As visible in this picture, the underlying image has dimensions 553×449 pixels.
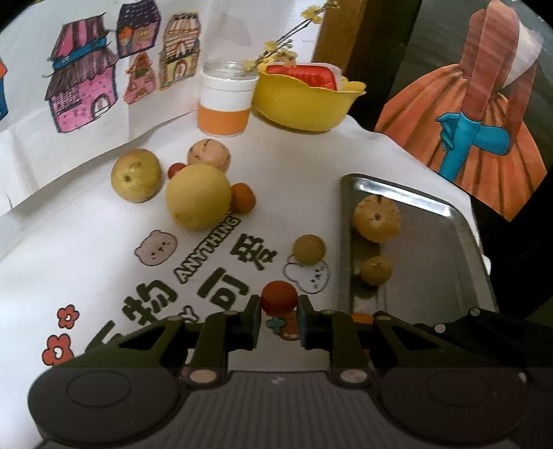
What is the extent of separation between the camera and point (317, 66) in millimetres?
333

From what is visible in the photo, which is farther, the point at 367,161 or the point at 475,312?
the point at 367,161

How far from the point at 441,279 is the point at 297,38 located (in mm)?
542

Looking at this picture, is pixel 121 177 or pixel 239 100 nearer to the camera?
pixel 121 177

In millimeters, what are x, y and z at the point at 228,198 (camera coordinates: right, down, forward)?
(-43, -36, 218)

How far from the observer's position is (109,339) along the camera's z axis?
14.1cm

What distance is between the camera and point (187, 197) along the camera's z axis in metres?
0.194

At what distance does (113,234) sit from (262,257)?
0.462ft

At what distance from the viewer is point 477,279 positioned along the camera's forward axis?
0.241 metres

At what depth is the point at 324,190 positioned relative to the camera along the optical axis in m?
0.310

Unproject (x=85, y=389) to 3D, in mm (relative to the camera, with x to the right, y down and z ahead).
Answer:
(-49, 38, 42)

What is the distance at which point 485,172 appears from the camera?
58.5 cm

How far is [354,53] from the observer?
0.432m

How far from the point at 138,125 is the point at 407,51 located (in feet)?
2.253

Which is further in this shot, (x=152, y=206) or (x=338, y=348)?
(x=152, y=206)

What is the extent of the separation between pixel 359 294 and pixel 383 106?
25.86 inches

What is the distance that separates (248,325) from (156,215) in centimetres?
17.5

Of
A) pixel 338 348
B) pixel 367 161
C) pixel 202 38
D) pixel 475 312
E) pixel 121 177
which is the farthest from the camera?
pixel 367 161

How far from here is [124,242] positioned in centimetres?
19.9

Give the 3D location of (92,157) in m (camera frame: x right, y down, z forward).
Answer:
(-0.194, -0.086, 0.206)

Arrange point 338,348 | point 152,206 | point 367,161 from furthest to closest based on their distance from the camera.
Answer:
1. point 367,161
2. point 152,206
3. point 338,348

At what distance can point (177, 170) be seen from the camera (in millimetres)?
251

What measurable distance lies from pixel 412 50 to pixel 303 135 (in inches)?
18.56
